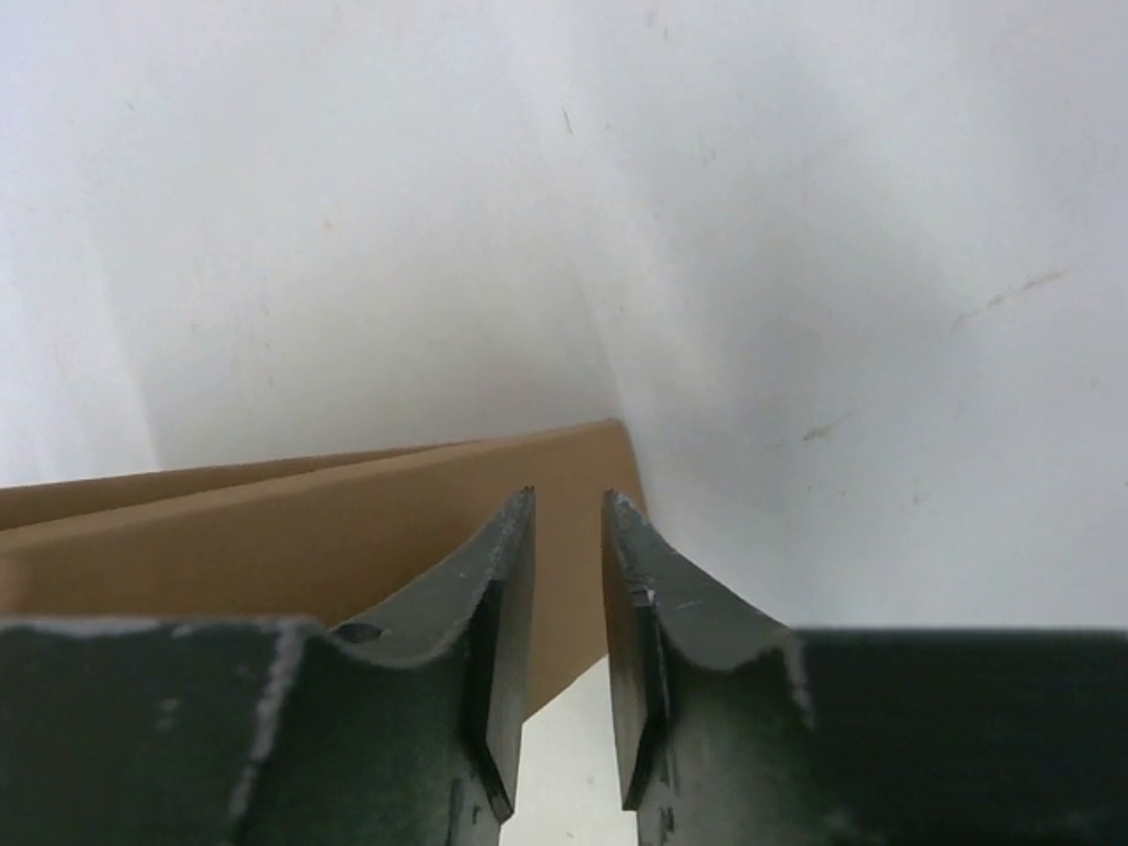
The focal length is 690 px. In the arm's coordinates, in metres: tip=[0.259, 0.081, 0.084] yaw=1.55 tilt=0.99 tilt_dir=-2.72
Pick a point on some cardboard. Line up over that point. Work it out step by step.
Cardboard: pixel (319, 538)
Going straight down, the gripper lands at: (701, 476)
Offset right in the picture ≈ -0.015 m
Offset up in the picture ≈ 0.000 m
Picture right, in the arm's axes = (cos(yaw), sin(yaw)) = (cos(1.55), sin(1.55)) = (0.021, 1.000)
Picture up, in the arm's axes = (-sin(yaw), cos(yaw)) = (-1.000, 0.021)
Move = offset right × picture right + offset up × picture up = -0.015 × (0.021, 1.000) + 0.000 × (-1.000, 0.021) = (0.000, -0.015) m
Target = tip + move = (0.259, 0.081) + (0.000, -0.015) = (0.259, 0.066) m
Length of the move = √(0.000² + (-0.015)²) = 0.015 m
Lined up before moving (within 0.02 m)? 0.015 < 0.02, so yes
